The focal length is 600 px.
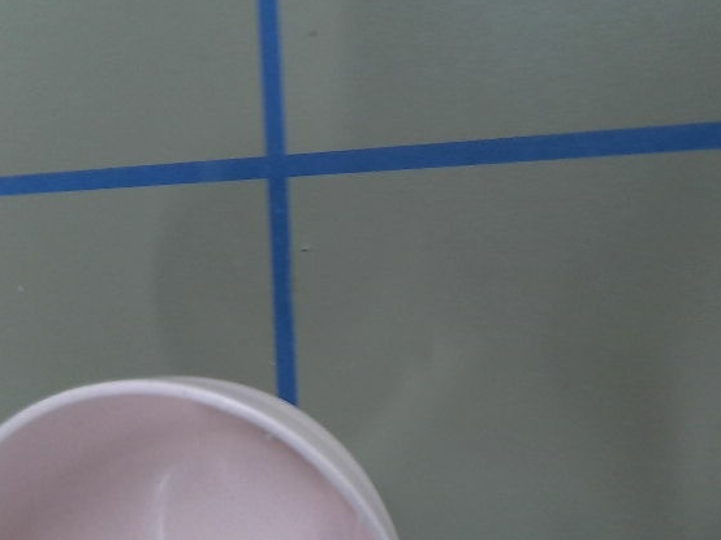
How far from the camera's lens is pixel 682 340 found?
0.763 ft

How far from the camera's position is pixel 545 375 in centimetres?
24.6

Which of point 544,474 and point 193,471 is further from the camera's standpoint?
point 544,474

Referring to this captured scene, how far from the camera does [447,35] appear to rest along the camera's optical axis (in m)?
0.249

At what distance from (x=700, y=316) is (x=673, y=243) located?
0.097 feet

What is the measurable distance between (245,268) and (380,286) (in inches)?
2.55

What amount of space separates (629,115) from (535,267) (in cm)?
6.8

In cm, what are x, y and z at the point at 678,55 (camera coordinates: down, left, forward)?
(-8.1, -12.0, 22.7)

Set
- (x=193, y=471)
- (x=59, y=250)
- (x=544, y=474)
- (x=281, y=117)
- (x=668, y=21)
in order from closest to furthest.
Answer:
(x=193, y=471) < (x=668, y=21) < (x=544, y=474) < (x=281, y=117) < (x=59, y=250)

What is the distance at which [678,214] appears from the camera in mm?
230

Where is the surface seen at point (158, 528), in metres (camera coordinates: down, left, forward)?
(0.087, 0.068, 0.199)

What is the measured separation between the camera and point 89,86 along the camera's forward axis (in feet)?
0.966

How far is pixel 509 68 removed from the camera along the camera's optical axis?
9.58 inches

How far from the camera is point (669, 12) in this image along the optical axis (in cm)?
22.7

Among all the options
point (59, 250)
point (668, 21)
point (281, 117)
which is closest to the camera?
point (668, 21)

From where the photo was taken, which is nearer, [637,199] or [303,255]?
[637,199]

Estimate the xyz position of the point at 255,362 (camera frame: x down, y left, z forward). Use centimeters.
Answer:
(4.3, 4.9, 27.9)

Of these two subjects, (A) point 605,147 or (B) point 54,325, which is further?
(B) point 54,325

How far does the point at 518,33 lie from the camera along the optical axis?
242 millimetres

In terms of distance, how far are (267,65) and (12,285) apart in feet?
0.587

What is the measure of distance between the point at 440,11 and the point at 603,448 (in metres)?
0.190

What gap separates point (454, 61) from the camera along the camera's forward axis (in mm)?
248

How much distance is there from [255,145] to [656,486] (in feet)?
0.723
